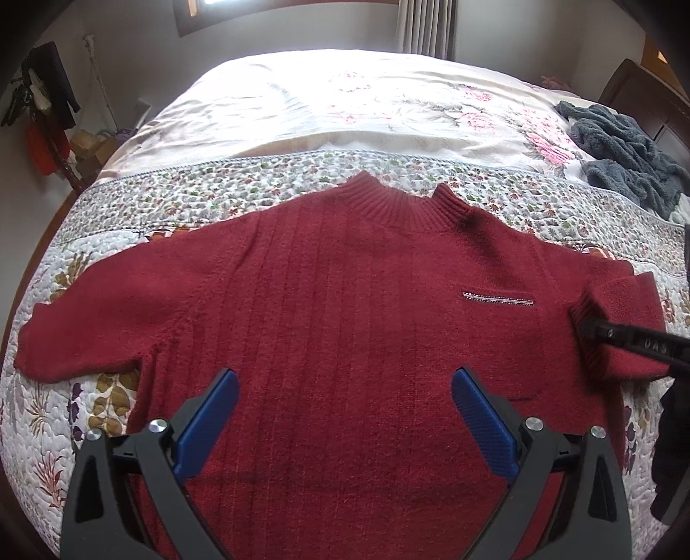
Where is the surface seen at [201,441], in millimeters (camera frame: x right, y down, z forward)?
(-50, 51, 71)

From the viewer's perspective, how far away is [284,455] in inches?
5.99

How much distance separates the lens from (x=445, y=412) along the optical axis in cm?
16.8

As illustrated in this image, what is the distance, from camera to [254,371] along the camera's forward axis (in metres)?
0.185

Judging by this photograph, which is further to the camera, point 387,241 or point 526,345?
point 387,241

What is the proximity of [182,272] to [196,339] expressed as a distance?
8.3 cm

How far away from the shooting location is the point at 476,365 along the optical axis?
0.187m

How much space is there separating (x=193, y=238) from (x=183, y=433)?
261 millimetres

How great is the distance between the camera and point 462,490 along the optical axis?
136 mm

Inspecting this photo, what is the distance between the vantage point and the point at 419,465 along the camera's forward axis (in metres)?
0.148

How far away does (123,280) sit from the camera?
0.220m

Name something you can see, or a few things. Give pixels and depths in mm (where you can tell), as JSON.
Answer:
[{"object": "floral quilt", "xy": [216, 190], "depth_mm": 329}, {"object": "pale flowered sheet", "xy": [346, 99], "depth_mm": 478}, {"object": "small silver zip", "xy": [497, 299], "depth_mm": 221}, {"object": "cuff", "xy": [579, 316]}, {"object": "dark red knitted sweater", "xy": [327, 292], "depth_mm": 225}]

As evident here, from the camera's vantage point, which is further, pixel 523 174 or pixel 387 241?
pixel 523 174

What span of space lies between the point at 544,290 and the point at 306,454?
0.272 m

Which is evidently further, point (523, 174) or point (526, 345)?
point (523, 174)

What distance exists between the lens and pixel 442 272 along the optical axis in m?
0.236

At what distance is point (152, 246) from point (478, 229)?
37.7 centimetres

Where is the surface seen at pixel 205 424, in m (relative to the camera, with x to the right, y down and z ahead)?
(-0.050, 0.047, 0.077)
